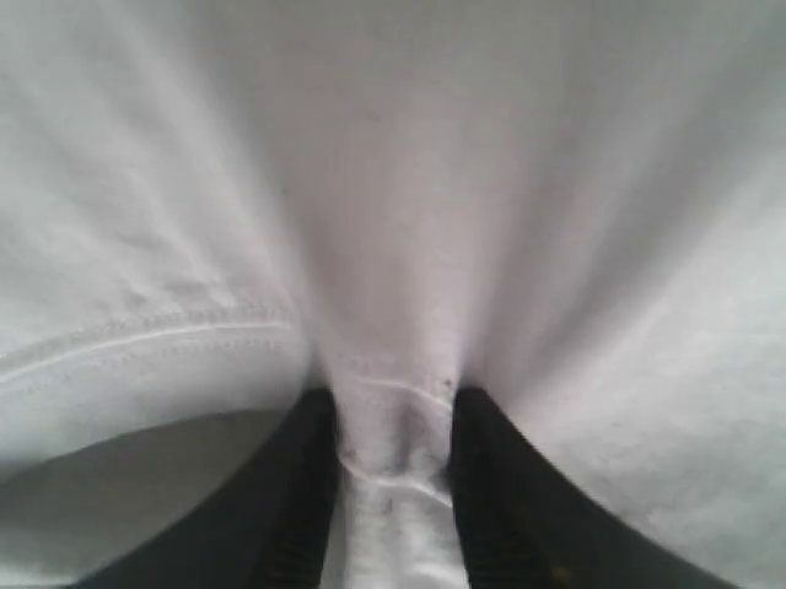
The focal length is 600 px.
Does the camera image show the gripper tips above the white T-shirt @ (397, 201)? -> No.
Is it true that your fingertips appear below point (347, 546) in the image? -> No.
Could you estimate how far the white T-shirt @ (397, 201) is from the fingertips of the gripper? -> Approx. 4.6cm.
